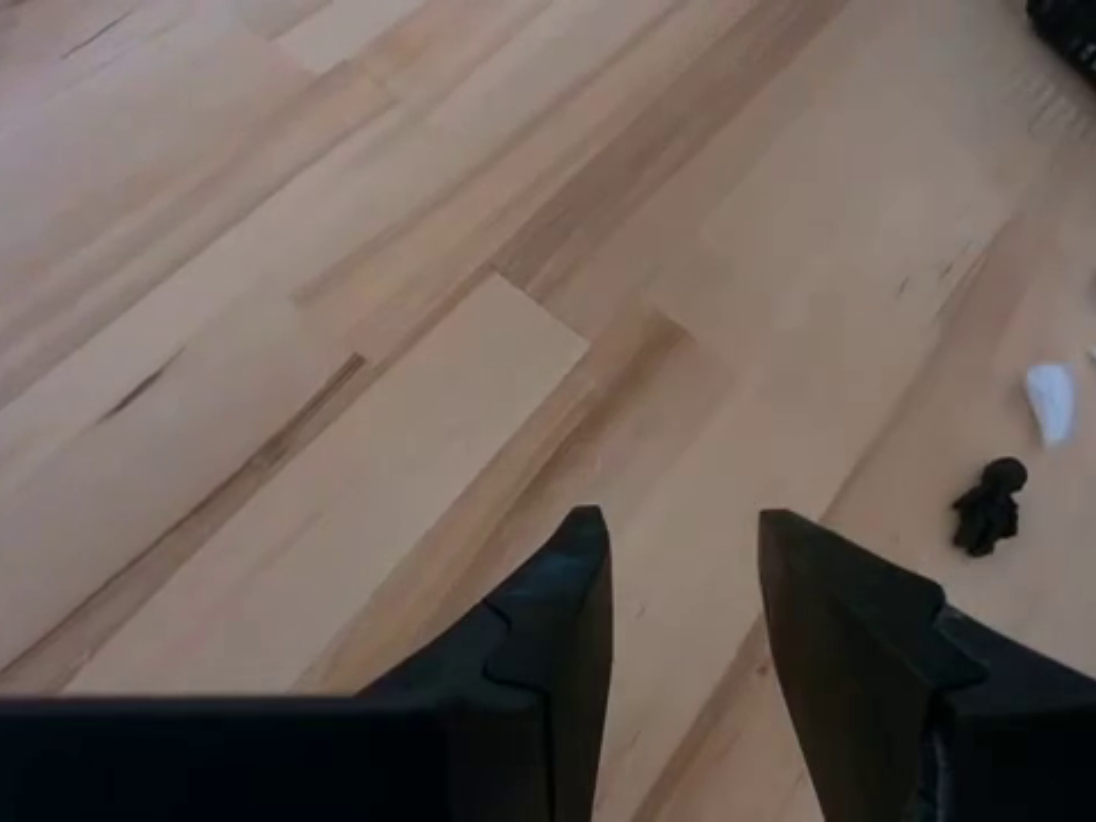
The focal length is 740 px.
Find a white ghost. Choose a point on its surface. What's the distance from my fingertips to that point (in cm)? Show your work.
Where the fingertips would meet: pixel (699, 547), depth ~ 11.0 cm
White ghost: pixel (1049, 377), depth ~ 26.4 cm
Forward = object depth - fingertip depth = 26.4 - 11.0 = 15.4 cm
Right of the fingertips ~ 14.0 cm
Down from the fingertips ~ -3.4 cm
Straight-line distance = sqrt(forward**2 + right**2 + down**2) = sqrt(15.4**2 + 14.0**2 + (-3.4)**2) = 21.1 cm
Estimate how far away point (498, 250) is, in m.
0.25
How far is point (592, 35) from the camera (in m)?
0.29
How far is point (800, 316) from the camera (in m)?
0.27
